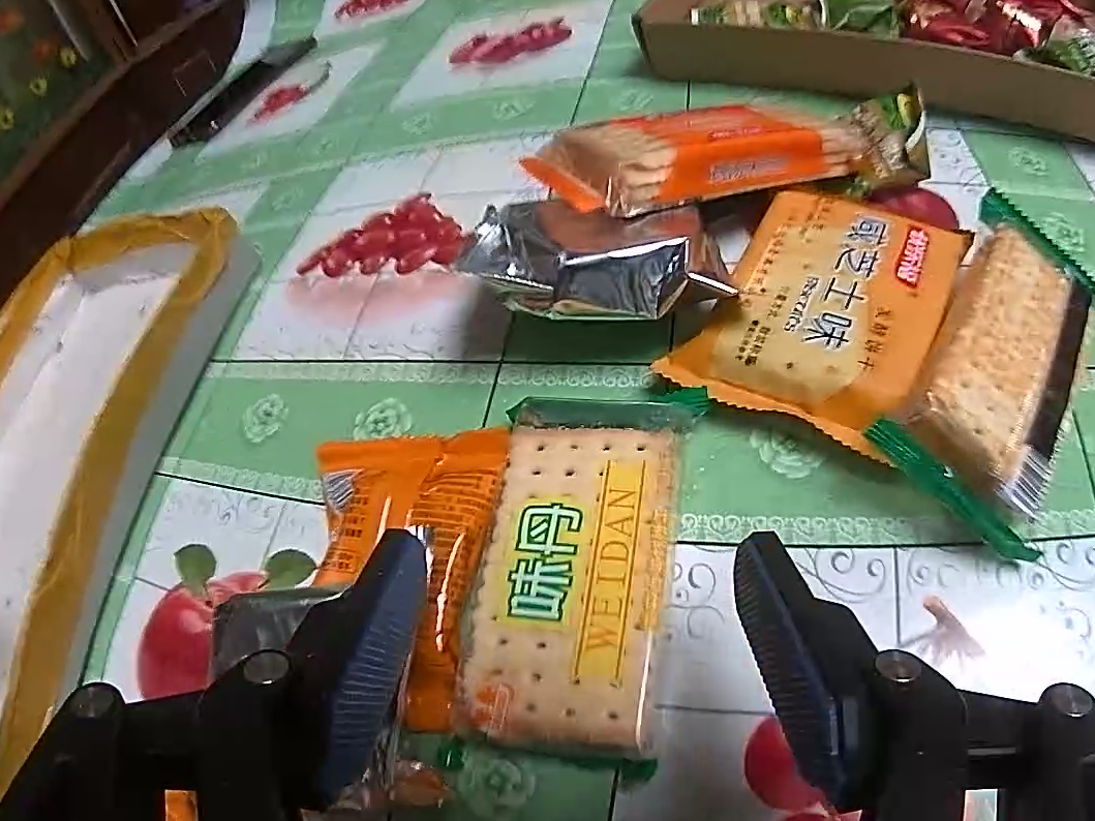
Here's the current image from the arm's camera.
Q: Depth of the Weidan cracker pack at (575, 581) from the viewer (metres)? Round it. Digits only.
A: 0.14
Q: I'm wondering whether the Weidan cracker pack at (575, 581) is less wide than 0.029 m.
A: No.
